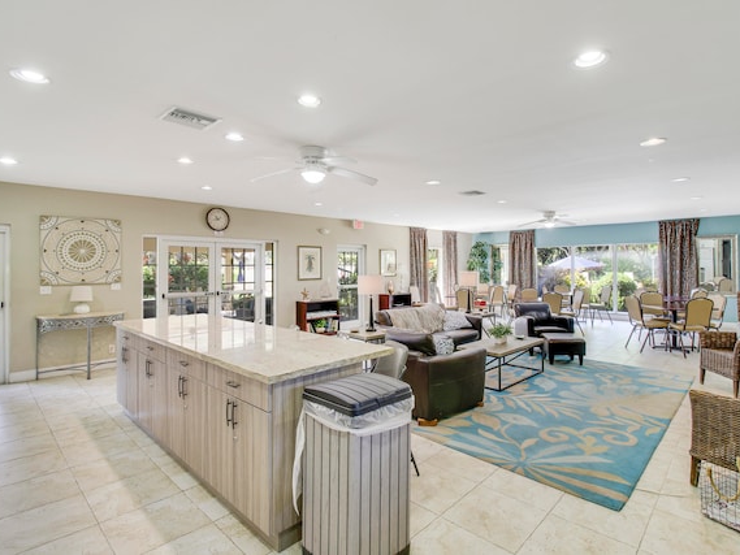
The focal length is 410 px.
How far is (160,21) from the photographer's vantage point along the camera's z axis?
173cm

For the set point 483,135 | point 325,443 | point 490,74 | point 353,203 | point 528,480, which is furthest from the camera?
point 353,203

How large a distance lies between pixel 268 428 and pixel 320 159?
92.9 inches

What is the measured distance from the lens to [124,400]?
3813mm

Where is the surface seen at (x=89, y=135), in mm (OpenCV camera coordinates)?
(-2198, -1111, 3223)

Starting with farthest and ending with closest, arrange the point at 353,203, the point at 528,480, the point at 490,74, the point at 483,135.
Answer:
1. the point at 353,203
2. the point at 483,135
3. the point at 528,480
4. the point at 490,74

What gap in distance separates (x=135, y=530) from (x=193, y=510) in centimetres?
29

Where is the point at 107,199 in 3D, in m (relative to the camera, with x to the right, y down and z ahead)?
(-3.61, -1.07, 5.65)

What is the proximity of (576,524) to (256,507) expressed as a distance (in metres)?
1.74

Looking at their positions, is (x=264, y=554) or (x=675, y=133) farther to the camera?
(x=675, y=133)

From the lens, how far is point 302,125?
297 cm

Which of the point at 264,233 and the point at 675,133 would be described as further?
the point at 264,233

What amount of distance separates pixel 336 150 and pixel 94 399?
12.1 feet

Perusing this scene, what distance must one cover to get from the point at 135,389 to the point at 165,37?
2.87m

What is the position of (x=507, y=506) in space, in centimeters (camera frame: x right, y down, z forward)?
(82, 136, 240)

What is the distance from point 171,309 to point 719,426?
6552 mm

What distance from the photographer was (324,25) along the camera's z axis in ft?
5.79

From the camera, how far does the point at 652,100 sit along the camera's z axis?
8.20ft

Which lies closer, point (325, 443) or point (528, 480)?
point (325, 443)

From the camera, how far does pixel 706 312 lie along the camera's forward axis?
6010 mm

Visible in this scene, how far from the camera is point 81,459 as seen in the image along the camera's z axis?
10.1 feet

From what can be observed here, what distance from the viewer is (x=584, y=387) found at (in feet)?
15.2

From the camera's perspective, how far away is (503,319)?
10.5 meters
